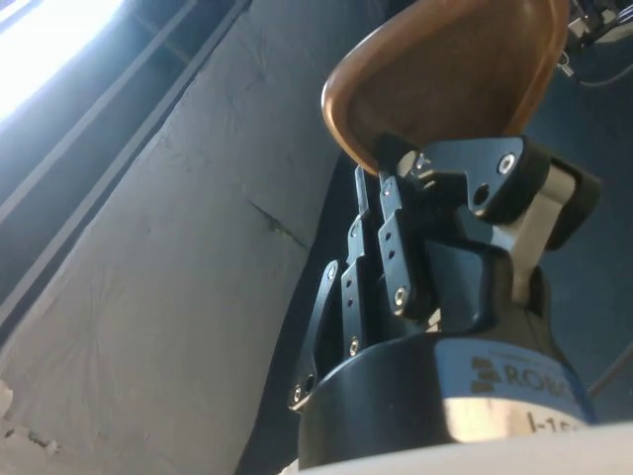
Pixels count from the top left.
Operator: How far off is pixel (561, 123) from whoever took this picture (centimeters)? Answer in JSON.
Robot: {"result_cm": 182.0}
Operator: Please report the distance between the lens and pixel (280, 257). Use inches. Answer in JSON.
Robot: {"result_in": 94.5}
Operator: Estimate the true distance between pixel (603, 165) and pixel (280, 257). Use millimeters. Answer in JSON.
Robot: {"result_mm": 1243}
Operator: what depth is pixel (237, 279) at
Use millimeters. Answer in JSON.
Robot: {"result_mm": 2188}
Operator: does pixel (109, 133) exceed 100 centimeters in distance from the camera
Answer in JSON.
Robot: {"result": true}
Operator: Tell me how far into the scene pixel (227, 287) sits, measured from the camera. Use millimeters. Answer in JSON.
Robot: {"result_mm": 2137}
